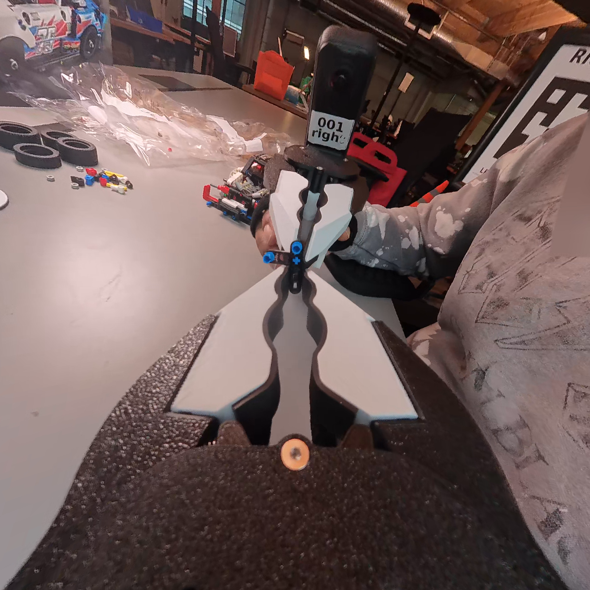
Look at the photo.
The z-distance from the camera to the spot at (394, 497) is 5 centimetres.
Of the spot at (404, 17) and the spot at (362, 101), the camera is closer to the spot at (362, 101).
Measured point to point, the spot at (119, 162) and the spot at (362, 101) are 40 centimetres apart.
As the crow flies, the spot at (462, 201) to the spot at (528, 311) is 20 centimetres.
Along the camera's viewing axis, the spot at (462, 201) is 34 centimetres out.
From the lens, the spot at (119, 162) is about 40 centimetres away.
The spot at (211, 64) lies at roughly 389 centimetres from the camera.
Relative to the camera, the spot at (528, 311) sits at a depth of 20 centimetres.
